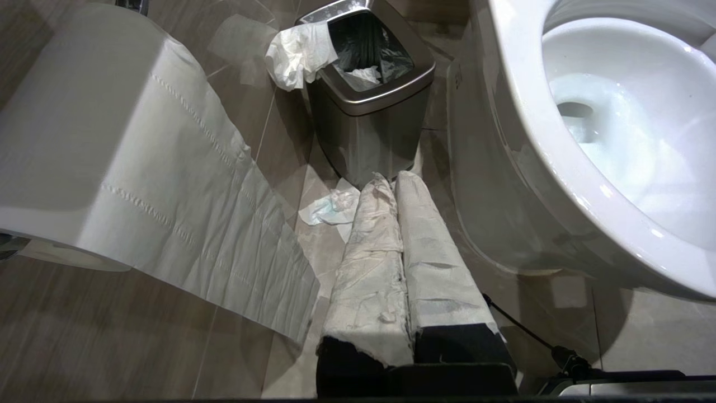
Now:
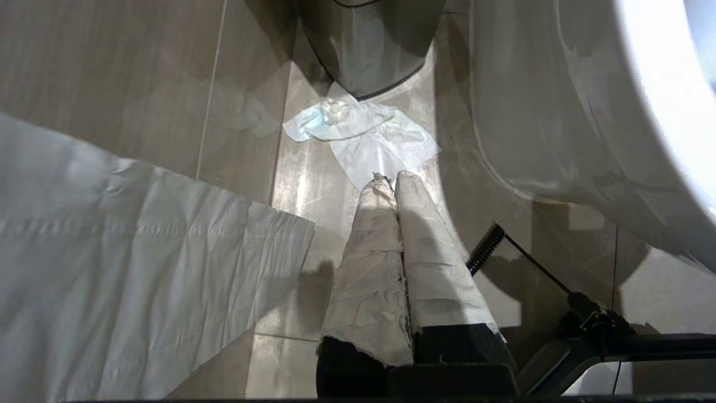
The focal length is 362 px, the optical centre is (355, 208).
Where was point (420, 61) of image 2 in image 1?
[410, 163]
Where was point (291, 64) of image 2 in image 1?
[307, 166]
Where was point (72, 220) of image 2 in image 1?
[227, 167]
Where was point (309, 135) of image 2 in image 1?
[319, 220]
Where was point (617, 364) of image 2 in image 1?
[589, 387]
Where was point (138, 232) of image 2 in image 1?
[241, 194]
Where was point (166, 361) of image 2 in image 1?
[236, 293]
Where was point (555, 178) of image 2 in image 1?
[525, 247]
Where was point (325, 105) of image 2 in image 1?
[334, 196]
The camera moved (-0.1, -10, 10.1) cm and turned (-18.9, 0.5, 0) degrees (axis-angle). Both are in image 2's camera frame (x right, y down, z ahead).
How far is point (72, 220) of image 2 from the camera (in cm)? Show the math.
In image 1: (227, 167)
Lens distortion: small
With the camera's turn undone = (227, 167) rotated by (18.9, -0.5, 0) degrees = (210, 36)
Disparity in y = 36 - 220 = -184 px
Pixels from centre = 36 - 208 = -172 px
Depth = (focal length * move down - pixels from centre * move ahead) / disparity = (362 * (-10) - (-172) * 10.1) / (-184) = (-3620 - (-1737.2)) / (-184) = -1882.8 / (-184) = 10.2 cm
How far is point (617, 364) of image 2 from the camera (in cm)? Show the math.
In image 1: (589, 387)
Lens distortion: small
With the camera's turn undone = (589, 387) rotated by (18.9, -0.5, 0) degrees = (562, 255)
Disparity in y = 255 - 364 = -109 px
Pixels from centre = 255 - 208 = 47 px
Depth = (focal length * move down - pixels from centre * move ahead) / disparity = (362 * (-10) - 47 * 10.1) / (-109) = (-3620 - 474.7) / (-109) = -4094.7 / (-109) = 37.6 cm
